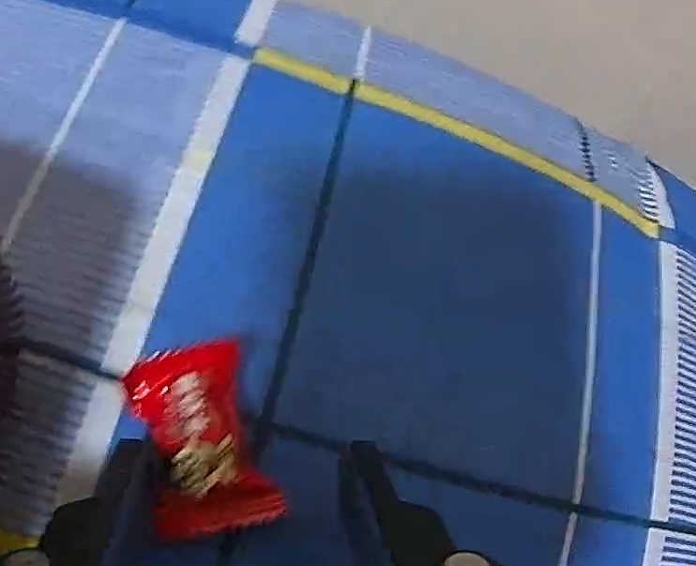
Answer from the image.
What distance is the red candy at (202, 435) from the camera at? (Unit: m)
I'd say 0.127 meters.
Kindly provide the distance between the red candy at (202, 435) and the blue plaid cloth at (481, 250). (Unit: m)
Approximately 0.100 meters.
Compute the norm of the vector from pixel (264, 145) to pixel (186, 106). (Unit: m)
Somewhere around 0.027 meters.
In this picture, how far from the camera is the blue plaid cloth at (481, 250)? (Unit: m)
About 0.176 meters.
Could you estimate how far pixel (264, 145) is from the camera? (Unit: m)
Pixel (264, 145) sits about 0.167 meters away.
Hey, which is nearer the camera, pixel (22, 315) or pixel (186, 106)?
Pixel (22, 315) is in front.
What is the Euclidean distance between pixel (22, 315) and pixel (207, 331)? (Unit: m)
I'd say 0.048 meters.
